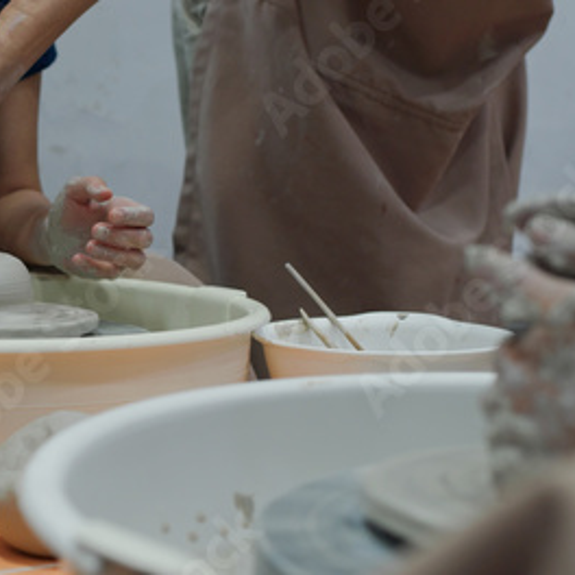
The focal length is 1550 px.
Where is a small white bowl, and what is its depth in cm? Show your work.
Position in the image: (380, 345)
Edge pixels: (262, 347), (508, 336)
Apparent span = √((508 − 262)² + (347 − 336)²) = 246 px
Real span ≈ 24.6 cm
Depth = focal length × real span ÷ apparent span = 1550 × 24.6 ÷ 246 = 155.0 cm
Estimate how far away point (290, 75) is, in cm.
201.7
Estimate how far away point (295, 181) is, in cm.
203.2
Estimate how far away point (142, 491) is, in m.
1.079
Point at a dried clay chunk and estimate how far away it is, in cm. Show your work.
Position in the image: (11, 473)
Edge pixels: (5, 541), (35, 419)
Apparent span = √((35 − 5)² + (541 − 419)²) = 126 px
Real span ≈ 10.2 cm
Depth = focal length × real span ÷ apparent span = 1550 × 10.2 ÷ 126 = 125.5 cm
